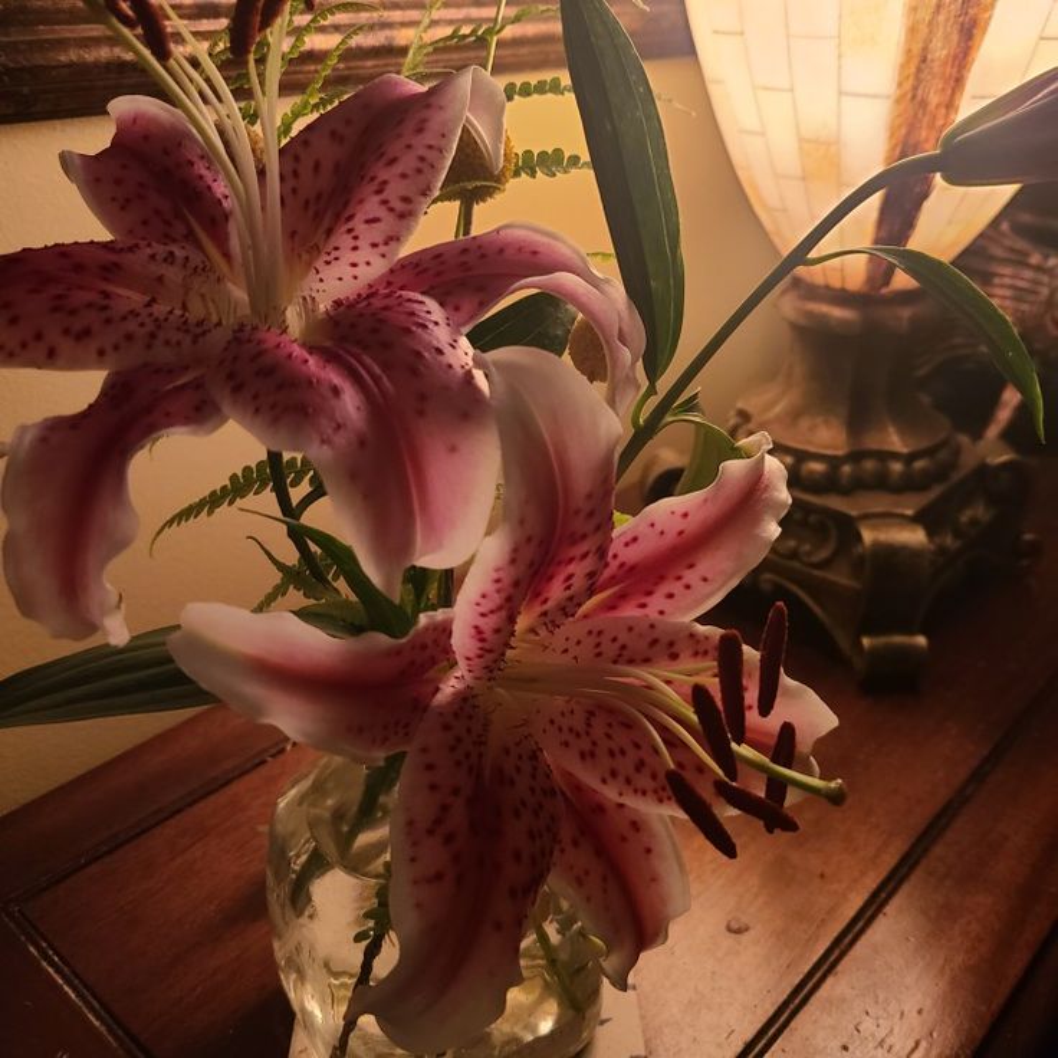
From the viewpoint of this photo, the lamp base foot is 0.81 m away.
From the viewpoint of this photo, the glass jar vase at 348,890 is 0.55 m away.
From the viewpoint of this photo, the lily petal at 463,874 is 0.42 m away.
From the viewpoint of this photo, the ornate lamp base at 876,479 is 0.84 m away.
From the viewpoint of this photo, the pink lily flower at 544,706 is 0.46 m away.
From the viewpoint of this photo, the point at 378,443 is 0.39 m away.
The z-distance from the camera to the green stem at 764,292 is 0.46 m.
